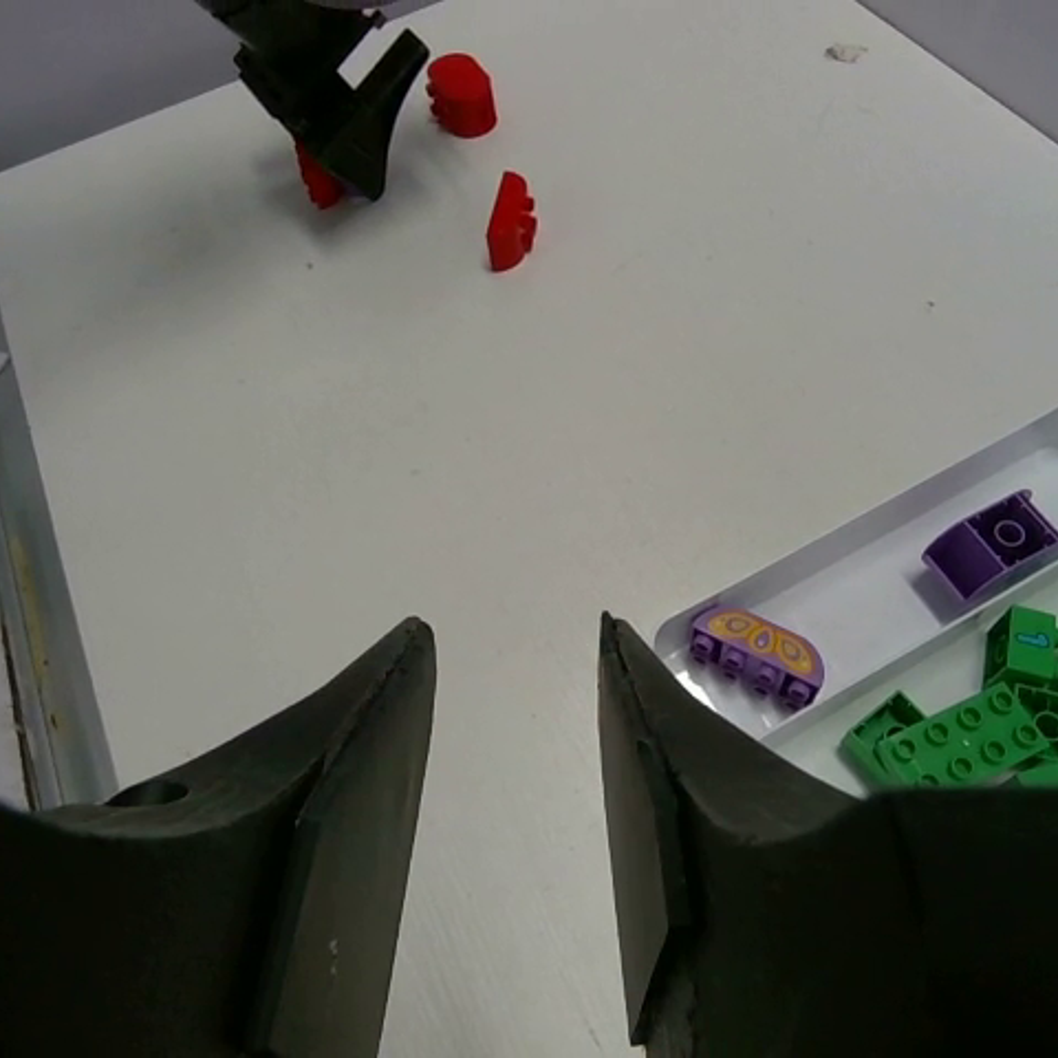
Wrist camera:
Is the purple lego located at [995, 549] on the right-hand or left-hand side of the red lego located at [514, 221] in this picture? right
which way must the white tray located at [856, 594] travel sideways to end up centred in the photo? left
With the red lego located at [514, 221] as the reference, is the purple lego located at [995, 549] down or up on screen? down
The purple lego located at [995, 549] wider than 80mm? No
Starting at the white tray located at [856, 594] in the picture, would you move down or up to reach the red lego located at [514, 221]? up
